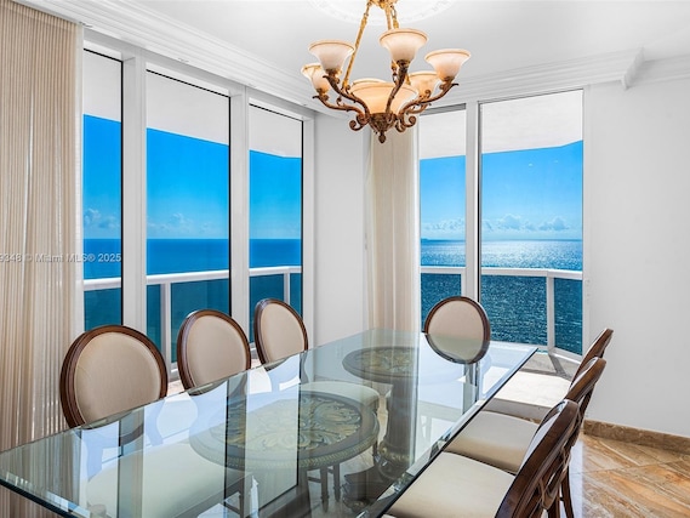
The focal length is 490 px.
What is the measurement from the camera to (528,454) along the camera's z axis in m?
1.12

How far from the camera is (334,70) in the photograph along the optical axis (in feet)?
6.40

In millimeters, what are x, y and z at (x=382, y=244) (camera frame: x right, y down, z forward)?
(330, -127, 4260)

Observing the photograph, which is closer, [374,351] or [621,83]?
[374,351]

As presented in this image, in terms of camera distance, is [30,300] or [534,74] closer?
[30,300]

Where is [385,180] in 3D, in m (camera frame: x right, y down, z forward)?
(0.35, -0.69, 4.24)

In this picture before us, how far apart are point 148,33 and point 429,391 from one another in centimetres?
246

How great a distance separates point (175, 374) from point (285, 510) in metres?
3.33

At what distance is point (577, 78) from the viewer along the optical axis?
3380 millimetres

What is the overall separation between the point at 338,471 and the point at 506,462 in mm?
978

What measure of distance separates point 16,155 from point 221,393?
58.1 inches

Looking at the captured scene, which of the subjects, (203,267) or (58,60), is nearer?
(58,60)

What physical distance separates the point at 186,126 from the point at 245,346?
239 centimetres

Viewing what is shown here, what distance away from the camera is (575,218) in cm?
394

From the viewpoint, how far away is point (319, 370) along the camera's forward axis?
2.36 meters

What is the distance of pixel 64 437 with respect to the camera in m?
1.53

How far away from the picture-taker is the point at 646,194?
10.8 ft

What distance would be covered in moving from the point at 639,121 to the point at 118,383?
3518mm

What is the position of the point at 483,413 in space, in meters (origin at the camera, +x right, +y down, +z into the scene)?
(0.69, 0.77, 2.42)

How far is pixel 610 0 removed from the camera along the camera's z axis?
246 cm

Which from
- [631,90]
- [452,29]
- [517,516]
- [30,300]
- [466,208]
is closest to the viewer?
[517,516]

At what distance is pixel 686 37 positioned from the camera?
2847 mm

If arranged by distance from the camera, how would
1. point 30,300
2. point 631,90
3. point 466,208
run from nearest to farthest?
1. point 30,300
2. point 631,90
3. point 466,208
